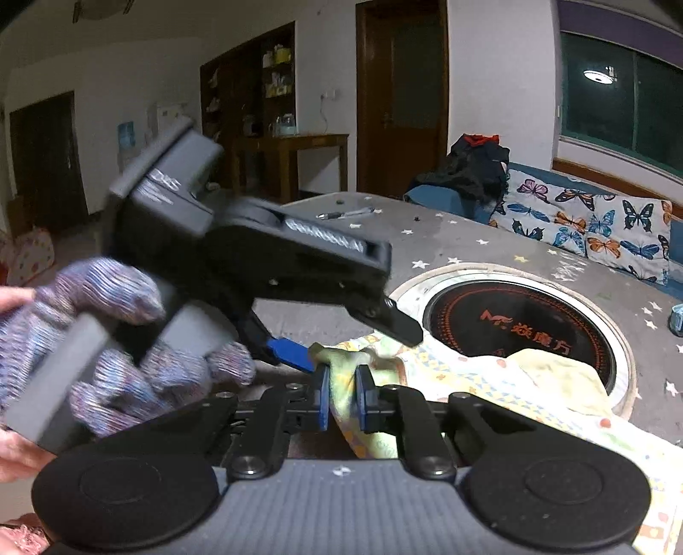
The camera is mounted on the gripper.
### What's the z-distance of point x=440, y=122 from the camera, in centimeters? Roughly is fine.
204 cm

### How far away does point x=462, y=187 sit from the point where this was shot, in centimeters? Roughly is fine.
153 cm

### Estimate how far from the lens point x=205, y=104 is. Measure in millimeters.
3819 mm

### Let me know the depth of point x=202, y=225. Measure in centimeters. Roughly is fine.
14 cm

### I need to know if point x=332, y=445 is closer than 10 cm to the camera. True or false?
False

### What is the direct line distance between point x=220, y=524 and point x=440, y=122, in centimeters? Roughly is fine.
252 cm

